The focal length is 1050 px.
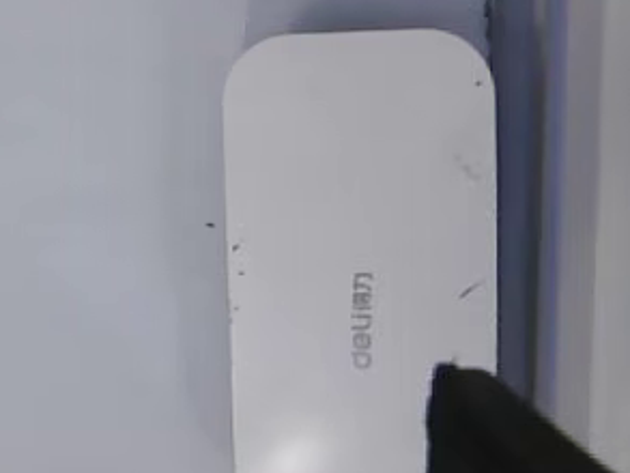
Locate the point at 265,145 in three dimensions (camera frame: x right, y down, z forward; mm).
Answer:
(-11, -21, 245)

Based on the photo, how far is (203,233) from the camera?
0.278m

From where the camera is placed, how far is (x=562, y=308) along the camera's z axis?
0.941ft

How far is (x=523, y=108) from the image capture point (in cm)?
27.4

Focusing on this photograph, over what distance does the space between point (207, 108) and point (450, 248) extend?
0.073m

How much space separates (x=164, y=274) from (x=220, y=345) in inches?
0.96

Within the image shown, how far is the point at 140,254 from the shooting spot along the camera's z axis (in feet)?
0.916

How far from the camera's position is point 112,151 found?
275 mm

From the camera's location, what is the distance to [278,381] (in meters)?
0.253

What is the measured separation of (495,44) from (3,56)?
0.126 metres

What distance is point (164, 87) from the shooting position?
0.892 ft

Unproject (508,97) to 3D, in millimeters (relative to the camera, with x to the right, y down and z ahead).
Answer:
(48, -35, 274)

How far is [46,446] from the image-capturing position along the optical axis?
289 mm

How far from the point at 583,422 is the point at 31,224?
0.513 ft

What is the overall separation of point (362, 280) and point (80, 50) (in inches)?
3.77

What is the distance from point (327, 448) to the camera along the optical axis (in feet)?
0.844

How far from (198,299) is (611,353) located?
10.9cm

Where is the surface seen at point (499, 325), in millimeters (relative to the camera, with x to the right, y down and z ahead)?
(45, 22, 269)
